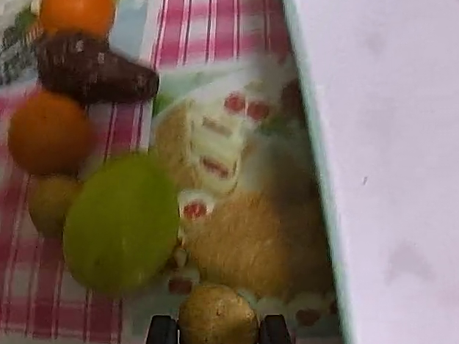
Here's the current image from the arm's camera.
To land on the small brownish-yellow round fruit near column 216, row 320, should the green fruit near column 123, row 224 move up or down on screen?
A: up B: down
B: down
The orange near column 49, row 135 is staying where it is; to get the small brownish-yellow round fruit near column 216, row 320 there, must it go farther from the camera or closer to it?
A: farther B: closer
A: farther
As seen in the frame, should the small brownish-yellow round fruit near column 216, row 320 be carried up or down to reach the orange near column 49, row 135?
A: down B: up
B: up
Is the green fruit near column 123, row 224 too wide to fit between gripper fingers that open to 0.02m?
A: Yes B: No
A: Yes
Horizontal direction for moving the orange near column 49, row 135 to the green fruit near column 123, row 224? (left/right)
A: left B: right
B: right
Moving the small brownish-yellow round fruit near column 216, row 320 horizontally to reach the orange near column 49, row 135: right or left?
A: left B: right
A: left
